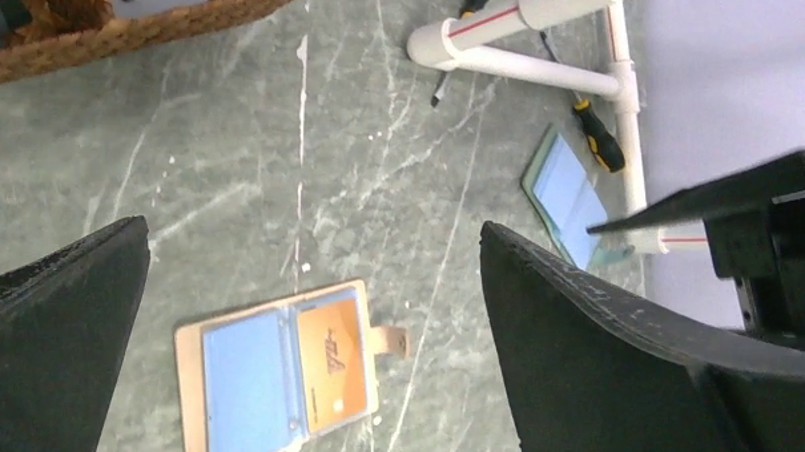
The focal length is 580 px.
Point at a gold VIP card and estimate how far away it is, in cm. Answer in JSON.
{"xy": [330, 346], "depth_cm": 42.2}
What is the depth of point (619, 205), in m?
0.71
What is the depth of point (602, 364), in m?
0.08
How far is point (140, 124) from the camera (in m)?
0.36
